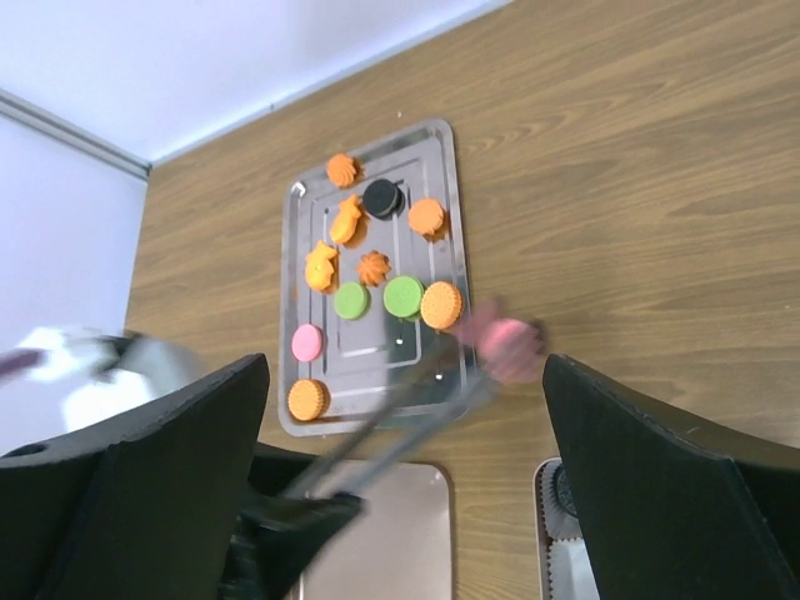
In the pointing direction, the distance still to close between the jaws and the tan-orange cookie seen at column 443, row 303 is 0.230 m.
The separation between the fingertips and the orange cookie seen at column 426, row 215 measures 0.401 m.
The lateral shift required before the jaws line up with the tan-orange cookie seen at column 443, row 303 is 0.039 m right.
